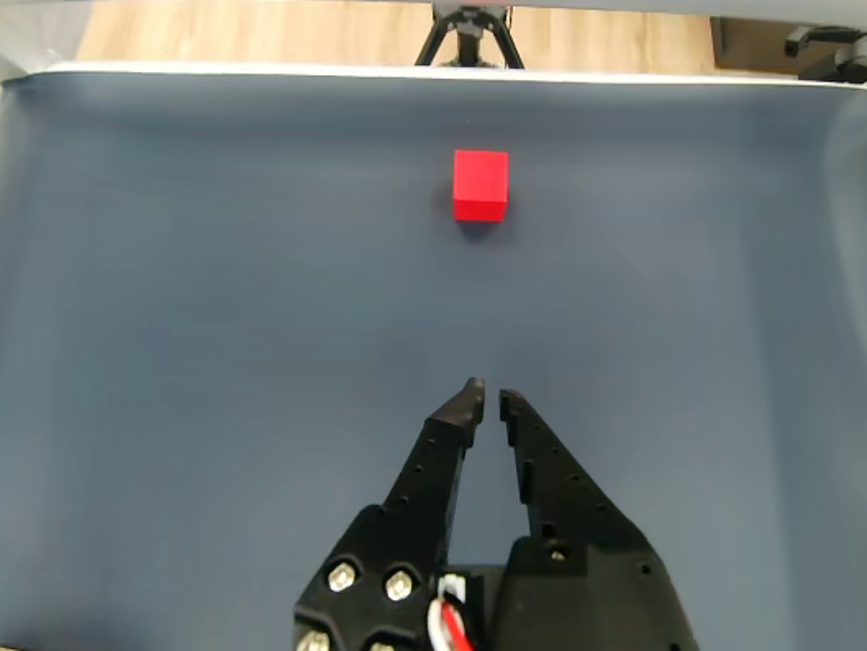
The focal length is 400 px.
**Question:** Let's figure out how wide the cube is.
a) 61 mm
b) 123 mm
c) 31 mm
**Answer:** c

